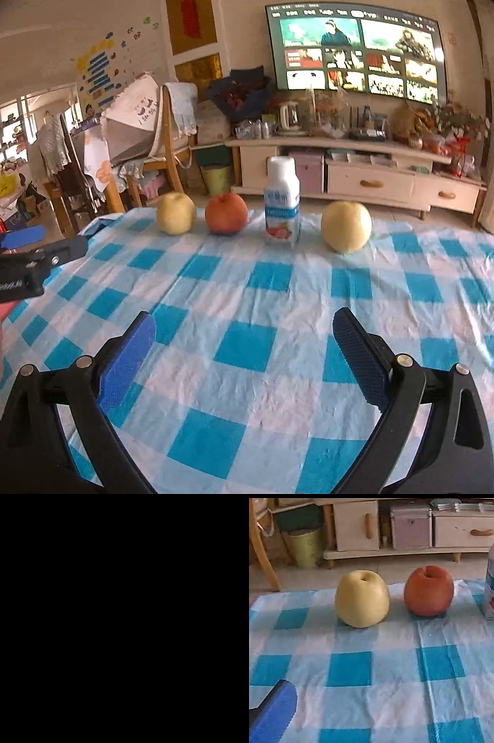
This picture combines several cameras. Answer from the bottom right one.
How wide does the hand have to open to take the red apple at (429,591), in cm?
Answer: Edge to edge, the red apple at (429,591) spans 7.4 cm.
